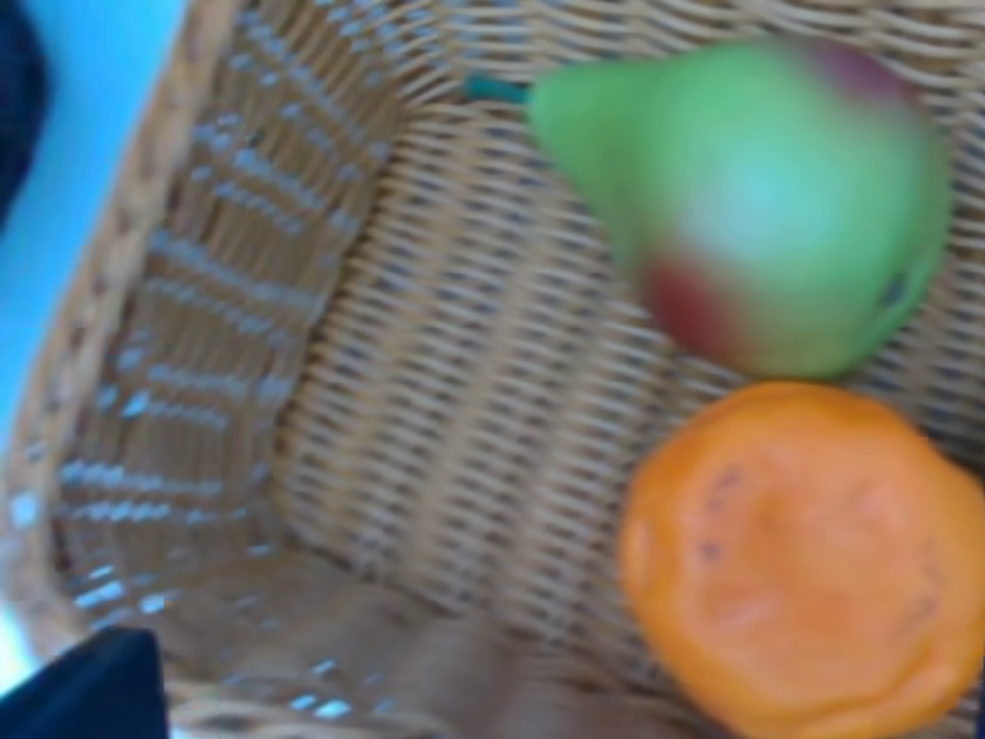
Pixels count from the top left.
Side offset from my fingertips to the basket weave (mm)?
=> 53 mm left
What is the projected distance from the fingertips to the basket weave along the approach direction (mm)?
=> around 138 mm
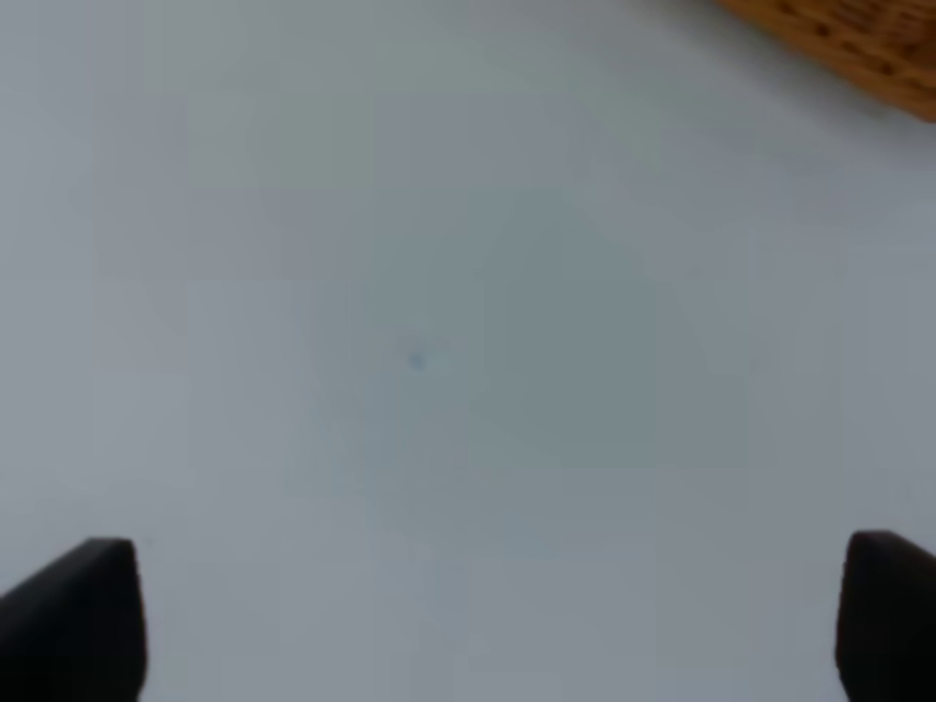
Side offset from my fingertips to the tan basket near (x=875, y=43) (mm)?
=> 140 mm right
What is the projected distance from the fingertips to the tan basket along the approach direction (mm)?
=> around 234 mm
